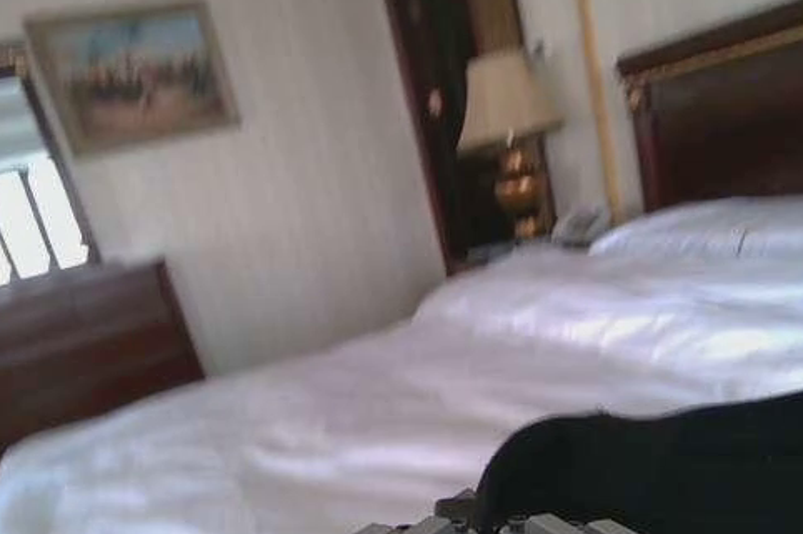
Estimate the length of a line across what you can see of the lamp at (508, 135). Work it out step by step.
Physical size ≈ 59.5 cm
Opposite edges: (501, 205), (519, 49)
Size in pixels = √((519 - 501)² + (205 - 49)²) = 157 px
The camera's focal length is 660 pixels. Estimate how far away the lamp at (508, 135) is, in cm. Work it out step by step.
Distance from the camera = focal length × physical size / size in pixels = 660 × 59.5 / 157 = 250.1 cm
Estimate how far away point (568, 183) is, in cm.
278.5
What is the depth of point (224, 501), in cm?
94.4
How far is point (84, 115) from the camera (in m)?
3.02
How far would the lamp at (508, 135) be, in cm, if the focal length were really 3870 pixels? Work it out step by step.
Distance from the camera = focal length × physical size / size in pixels = 3870 × 59.5 / 157 = 1466.7 cm
